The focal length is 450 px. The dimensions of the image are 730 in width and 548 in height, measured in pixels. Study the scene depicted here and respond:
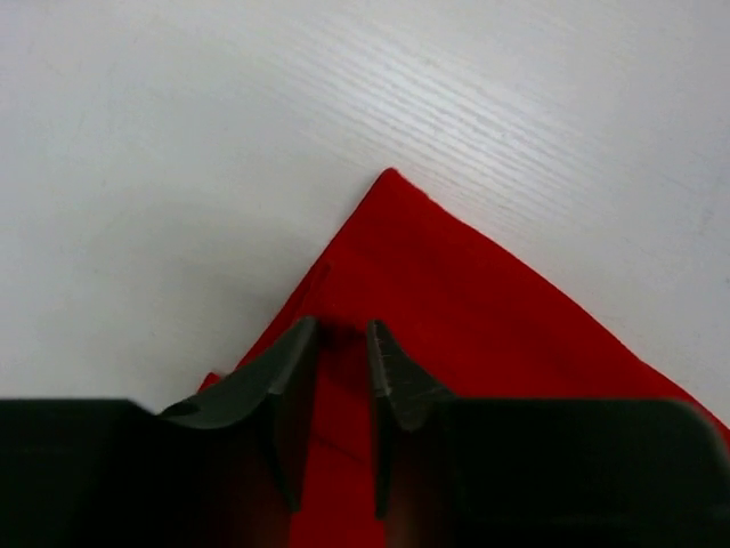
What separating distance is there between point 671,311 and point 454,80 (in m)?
0.149

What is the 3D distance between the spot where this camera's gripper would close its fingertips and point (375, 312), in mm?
51

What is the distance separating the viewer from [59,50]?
0.186 m

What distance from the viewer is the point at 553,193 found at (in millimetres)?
201

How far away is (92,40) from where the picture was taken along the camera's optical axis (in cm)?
18.5

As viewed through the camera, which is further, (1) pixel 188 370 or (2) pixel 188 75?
(1) pixel 188 370

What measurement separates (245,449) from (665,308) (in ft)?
0.719

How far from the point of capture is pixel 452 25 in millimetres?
188

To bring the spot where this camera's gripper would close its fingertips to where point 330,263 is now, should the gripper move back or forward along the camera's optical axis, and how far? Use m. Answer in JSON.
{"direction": "forward", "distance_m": 0.048}

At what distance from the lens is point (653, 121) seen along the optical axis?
0.646 feet

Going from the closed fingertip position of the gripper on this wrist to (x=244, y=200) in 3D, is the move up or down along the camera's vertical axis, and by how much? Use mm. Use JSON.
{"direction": "up", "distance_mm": 51}

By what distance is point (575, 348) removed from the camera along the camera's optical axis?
202 millimetres

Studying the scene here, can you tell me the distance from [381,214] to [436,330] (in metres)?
0.057

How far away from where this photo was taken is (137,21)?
0.185 m

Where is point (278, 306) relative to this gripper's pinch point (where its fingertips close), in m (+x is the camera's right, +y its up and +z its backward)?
(-0.030, 0.004, -0.058)

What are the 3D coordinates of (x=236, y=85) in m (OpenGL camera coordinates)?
(-0.051, 0.082, -0.190)

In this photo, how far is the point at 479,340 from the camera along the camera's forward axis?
201mm

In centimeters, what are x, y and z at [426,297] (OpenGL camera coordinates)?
(3.1, -0.8, -19.7)

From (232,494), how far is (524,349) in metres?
0.168

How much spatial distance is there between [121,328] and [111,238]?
0.042m

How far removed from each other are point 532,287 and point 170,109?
17.6 centimetres

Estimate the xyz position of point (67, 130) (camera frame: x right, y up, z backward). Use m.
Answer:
(-0.125, 0.064, -0.191)

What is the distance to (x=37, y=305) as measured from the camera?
0.205m
